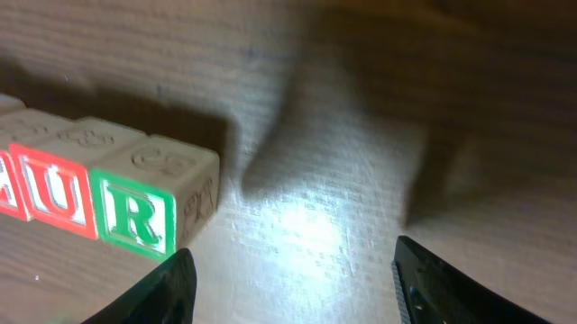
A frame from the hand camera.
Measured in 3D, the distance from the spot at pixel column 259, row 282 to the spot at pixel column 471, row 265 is 8.6 centimetres.
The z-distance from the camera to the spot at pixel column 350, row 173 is 10.0 centimetres.
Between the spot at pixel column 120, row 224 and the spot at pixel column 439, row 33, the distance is 11.1 centimetres.
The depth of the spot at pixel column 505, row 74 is 7.7 centimetres.
